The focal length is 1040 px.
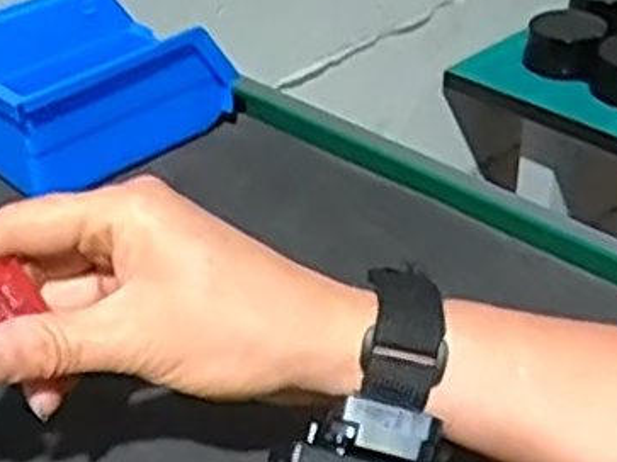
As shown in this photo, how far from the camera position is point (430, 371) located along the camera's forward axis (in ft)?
1.100

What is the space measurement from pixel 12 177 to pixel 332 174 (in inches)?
6.88

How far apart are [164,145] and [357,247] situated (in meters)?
0.149

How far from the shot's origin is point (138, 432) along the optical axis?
41.9cm

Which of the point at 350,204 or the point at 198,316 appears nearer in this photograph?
the point at 198,316

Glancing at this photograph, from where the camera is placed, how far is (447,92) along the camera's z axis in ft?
3.303

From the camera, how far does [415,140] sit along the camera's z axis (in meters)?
0.966

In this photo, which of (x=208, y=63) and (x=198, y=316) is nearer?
(x=198, y=316)

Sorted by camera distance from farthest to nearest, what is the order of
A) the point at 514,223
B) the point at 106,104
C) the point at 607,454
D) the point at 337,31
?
the point at 337,31 → the point at 106,104 → the point at 514,223 → the point at 607,454

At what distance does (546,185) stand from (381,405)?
73.2cm

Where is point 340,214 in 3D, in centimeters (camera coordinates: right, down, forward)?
(1.7, -0.8, 54.1)

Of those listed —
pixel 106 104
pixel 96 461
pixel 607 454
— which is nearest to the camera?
pixel 607 454

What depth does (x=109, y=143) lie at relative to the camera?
0.575 metres

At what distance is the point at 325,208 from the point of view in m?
0.549

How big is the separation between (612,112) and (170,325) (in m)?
0.632

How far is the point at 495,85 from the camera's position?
3.078ft

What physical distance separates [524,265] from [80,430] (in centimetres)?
22.4

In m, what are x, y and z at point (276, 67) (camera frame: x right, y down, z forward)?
(-0.026, -0.131, 0.840)

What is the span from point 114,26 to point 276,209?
186 mm

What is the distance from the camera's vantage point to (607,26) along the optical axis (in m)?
0.974

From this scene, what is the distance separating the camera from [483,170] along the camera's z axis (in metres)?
1.100

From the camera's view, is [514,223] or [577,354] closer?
[577,354]

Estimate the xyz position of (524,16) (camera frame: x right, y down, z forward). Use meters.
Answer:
(0.214, -0.213, 1.033)
